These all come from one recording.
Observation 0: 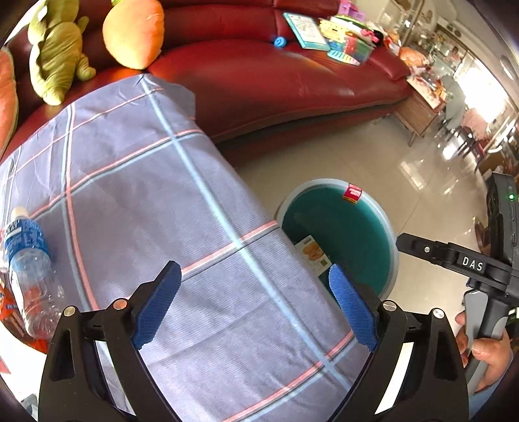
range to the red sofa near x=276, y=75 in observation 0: 493 millimetres
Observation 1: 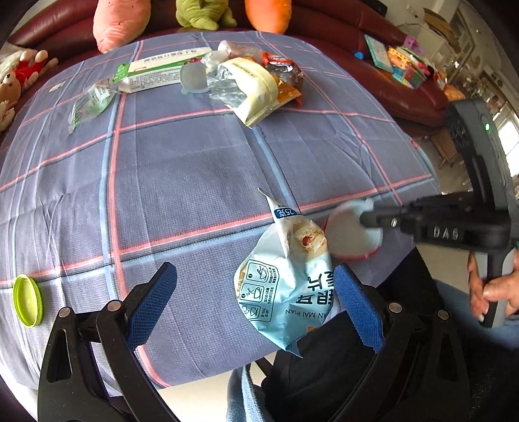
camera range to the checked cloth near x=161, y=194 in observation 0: 197 millimetres
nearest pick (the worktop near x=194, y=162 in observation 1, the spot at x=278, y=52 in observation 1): The worktop near x=194, y=162 in observation 1
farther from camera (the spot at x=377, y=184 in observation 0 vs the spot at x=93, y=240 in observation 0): The spot at x=377, y=184 in observation 0
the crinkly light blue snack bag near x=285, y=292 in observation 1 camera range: 114 millimetres
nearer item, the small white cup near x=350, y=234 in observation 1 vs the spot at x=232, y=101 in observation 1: The small white cup near x=350, y=234 in observation 1
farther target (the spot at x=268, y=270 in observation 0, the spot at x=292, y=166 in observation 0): The spot at x=292, y=166 in observation 0
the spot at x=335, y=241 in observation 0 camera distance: 444 millimetres
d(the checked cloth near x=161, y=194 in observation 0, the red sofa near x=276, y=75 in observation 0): 515 millimetres
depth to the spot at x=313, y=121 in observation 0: 683 millimetres
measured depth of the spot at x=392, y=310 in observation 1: 61 millimetres
